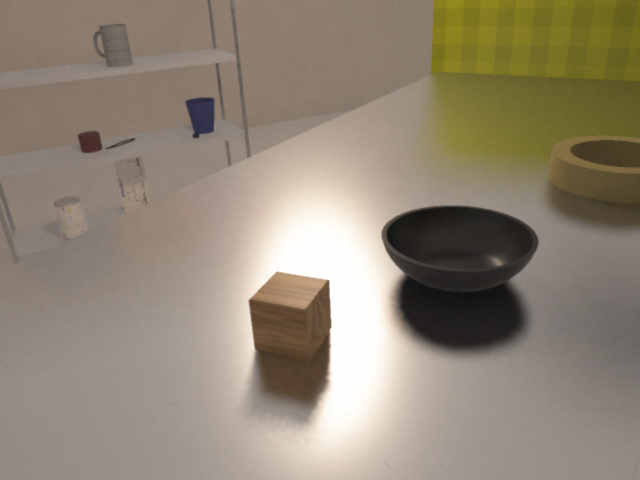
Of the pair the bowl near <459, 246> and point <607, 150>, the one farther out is point <607, 150>.
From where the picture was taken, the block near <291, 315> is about 270 mm away.
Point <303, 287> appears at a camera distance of 284 mm.
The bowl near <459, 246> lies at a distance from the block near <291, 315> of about 150 mm.
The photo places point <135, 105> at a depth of 3327 mm.
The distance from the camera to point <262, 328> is 281 mm.
